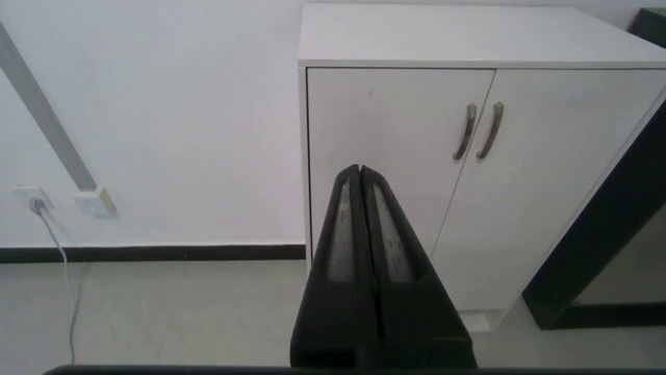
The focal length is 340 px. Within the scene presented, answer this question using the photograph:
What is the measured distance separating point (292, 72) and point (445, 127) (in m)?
0.40

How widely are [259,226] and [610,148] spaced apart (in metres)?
0.91

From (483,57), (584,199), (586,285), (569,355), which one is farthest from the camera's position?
(569,355)

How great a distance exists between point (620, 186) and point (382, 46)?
675mm

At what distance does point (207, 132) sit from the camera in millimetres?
872

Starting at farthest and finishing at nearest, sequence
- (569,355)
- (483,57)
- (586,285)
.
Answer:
(569,355) > (586,285) > (483,57)

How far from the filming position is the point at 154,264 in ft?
3.85

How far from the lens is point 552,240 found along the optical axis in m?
0.76

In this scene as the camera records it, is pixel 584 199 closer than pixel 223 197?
Yes

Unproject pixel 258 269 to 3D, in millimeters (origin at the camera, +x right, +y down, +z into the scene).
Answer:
(-251, 266, 1176)

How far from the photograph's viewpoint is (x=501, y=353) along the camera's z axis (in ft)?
3.41

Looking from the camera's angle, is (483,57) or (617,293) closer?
(483,57)

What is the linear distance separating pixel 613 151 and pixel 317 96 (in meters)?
0.53

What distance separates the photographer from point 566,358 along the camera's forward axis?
40.52 inches

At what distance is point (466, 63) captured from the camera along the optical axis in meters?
0.48

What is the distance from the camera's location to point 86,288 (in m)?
1.11

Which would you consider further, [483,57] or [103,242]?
[103,242]

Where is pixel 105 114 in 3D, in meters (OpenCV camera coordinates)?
(-0.545, -0.187, 0.823)

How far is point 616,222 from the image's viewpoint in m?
0.78

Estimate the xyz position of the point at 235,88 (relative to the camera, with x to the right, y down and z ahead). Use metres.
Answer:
(-0.223, -0.241, 0.797)

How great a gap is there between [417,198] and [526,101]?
0.780ft

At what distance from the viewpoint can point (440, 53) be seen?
48.8cm

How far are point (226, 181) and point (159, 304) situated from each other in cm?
47.0
